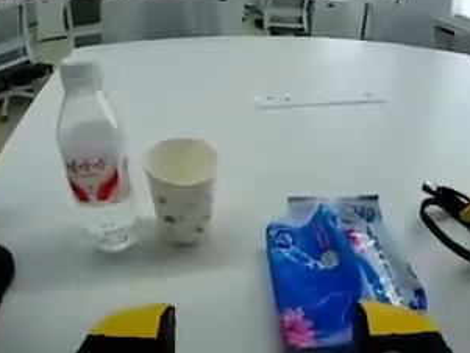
[request] If a marble started at the tissue pack at (336, 283) and rolled straight toward the right edge of the photo, would it cross the photo's centre line?
[reply] no
[request] If I put my fingers on the left side of the pale paper cup at (180, 188), from the camera's view, are they between the pale paper cup at (180, 188) and the tissue pack at (336, 283)?
[reply] no
